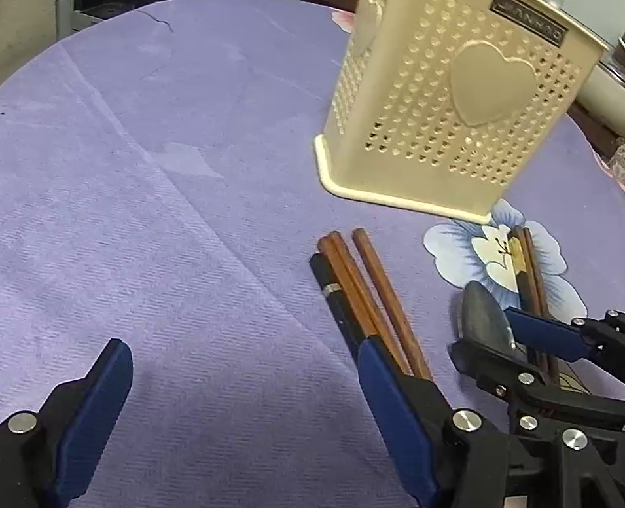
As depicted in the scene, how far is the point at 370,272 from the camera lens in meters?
0.207

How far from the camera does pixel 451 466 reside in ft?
0.231

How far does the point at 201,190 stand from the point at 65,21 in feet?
2.999

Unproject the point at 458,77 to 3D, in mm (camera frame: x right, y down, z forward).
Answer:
(78, -88, 183)

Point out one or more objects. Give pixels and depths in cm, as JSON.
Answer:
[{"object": "purple flowered cloth", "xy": [131, 203], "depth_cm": 19.0}]

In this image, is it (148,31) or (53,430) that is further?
(148,31)

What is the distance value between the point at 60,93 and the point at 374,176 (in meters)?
0.229

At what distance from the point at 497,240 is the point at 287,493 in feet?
0.715

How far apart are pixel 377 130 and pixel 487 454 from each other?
177 mm

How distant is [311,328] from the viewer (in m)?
0.177

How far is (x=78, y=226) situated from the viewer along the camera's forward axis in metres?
0.171

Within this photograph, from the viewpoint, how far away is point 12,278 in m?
0.143

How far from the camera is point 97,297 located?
0.153 meters

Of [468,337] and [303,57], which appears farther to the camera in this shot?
[303,57]

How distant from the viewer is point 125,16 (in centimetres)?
34.1

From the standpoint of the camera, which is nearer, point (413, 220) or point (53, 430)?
point (53, 430)

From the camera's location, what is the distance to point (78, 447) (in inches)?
2.49

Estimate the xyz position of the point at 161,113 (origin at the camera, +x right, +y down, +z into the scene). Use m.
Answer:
(-0.099, -0.095, 0.245)
